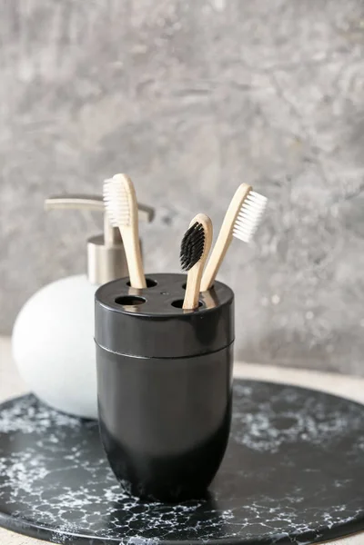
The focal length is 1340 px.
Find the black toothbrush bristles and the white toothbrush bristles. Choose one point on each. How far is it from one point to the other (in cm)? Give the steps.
Black toothbrush bristles: at (192, 246), depth ≈ 68.9 cm
White toothbrush bristles: at (249, 216), depth ≈ 71.8 cm
Difference across the image ≈ 3.5 cm
Depth difference = 71.8 - 68.9 = 2.9 cm
Total distance = √(difference across the image² + depth difference²) = √(3.5² + 2.9²) = 4.5 cm
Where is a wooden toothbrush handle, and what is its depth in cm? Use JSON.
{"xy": [224, 237], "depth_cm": 71.7}
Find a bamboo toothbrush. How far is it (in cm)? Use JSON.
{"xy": [126, 222], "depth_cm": 73.1}
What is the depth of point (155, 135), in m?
0.948
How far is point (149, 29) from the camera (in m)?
0.930
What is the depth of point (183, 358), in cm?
69.8
